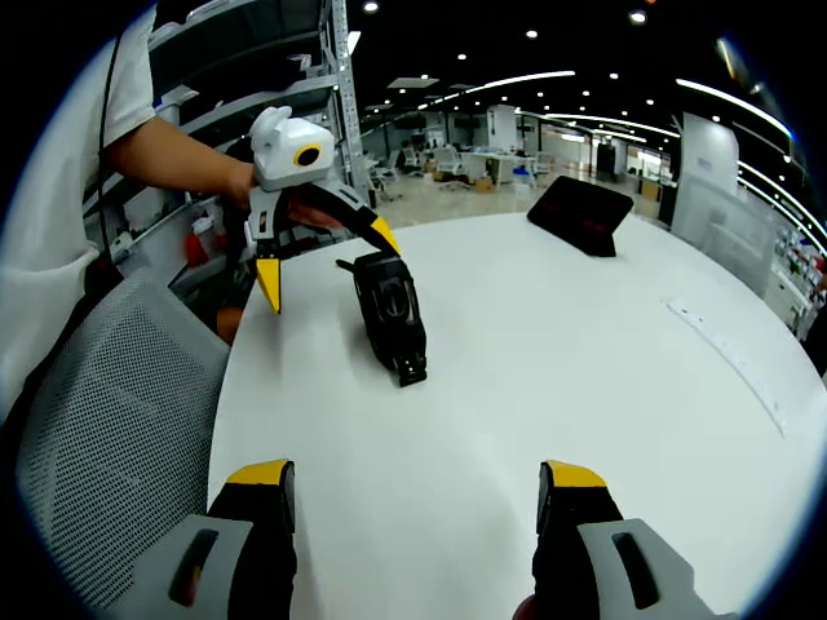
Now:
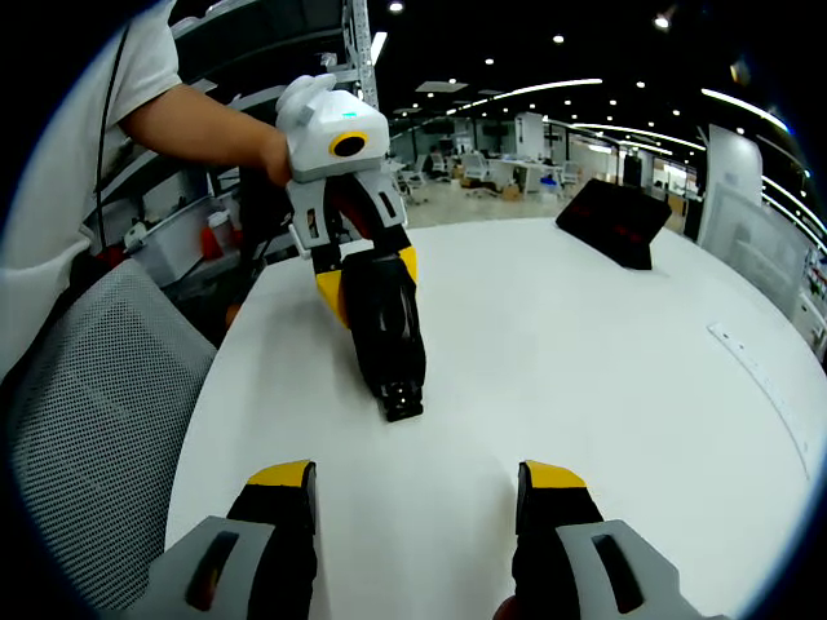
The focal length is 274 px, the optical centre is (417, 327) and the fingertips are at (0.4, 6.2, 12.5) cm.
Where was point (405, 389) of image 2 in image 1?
[411, 360]
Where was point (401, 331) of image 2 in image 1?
[405, 318]
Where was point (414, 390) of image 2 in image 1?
[419, 360]
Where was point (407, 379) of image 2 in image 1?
[412, 352]
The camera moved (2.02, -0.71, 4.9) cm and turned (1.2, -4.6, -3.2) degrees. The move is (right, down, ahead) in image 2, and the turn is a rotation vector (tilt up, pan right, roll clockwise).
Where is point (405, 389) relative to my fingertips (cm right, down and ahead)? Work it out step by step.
Same point in image 1: (411, 360)
Lens distortion: small
Corrected for the turn = (411, 360) rotated by (-1.2, 4.6, 3.2) degrees = (431, 366)
Parallax in x = 431 − 405 = 26 px
Pixels from centre = 431 − 417 = 14 px
Depth = (focal length × move right − pixels from centre × move ahead) / parallax = (274 × 2.02 − 14 × 4.9) / 26 = (553.48 − 68.6) / 26 = 484.88 / 26 = 18.6 cm
Right of the camera = (x − centre x) × depth / focal length = (405 − 417) × 18.6 / 274 = -0.8 cm
Down from the camera = (y − centre y) × depth / focal length = (389 − 327) × 18.6 / 274 = 4.2 cm
From the fingertips = (right, down, depth) − fingertips = (-0.8, 4.2, 18.6) − (0.4, 6.2, 12.5) = (-1.2, -2.0, 6.1) cm
Between the fingers? no
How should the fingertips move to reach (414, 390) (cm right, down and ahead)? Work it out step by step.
Same point in image 1: (419, 360)
Lens distortion: small
Corrected for the turn = (419, 360) rotated by (-1.2, 4.6, 3.2) degrees = (439, 367)
Parallax in x = 439 − 414 = 25 px
Pixels from centre = 439 − 417 = 22 px
Depth = (focal length × move right − pixels from centre × move ahead) / parallax = (274 × 2.02 − 22 × 4.9) / 25 = (553.48 − 107.8) / 25 = 445.68 / 25 = 17.8 cm
Right of the camera = (x − centre x) × depth / focal length = (414 − 417) × 17.8 / 274 = -0.2 cm
Down from the camera = (y − centre y) × depth / focal length = (390 − 327) × 17.8 / 274 = 4.1 cm
From the fingertips = (right, down, depth) − fingertips = (-0.2, 4.1, 17.8) − (0.4, 6.2, 12.5) = (-0.6, -2.1, 5.3) cm
Between the fingers? no
